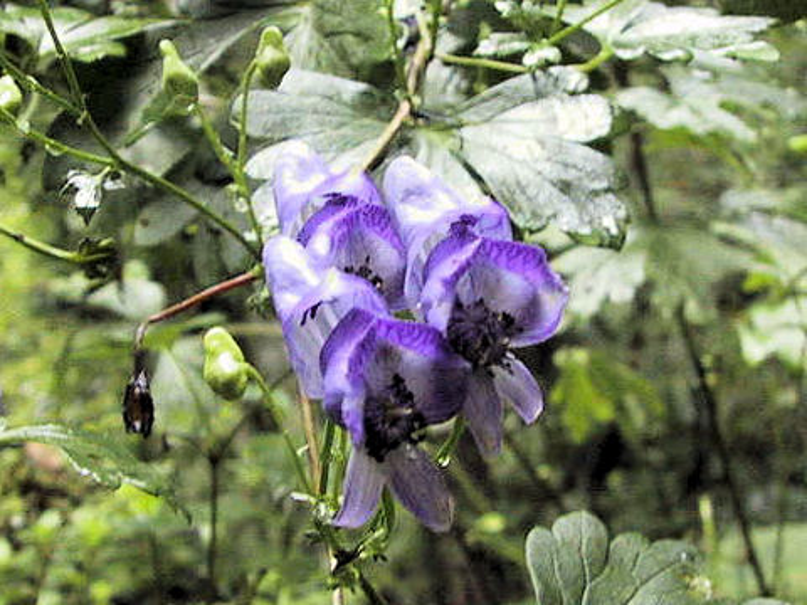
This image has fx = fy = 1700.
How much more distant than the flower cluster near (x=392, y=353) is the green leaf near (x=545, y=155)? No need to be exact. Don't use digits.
Sixty-nine millimetres.

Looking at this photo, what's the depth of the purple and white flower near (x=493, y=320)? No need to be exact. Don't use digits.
Two hundred seventeen millimetres.

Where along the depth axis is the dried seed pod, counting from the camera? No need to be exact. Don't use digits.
Two hundred sixty-one millimetres.

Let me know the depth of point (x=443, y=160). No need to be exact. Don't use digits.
Two hundred eighty-one millimetres.

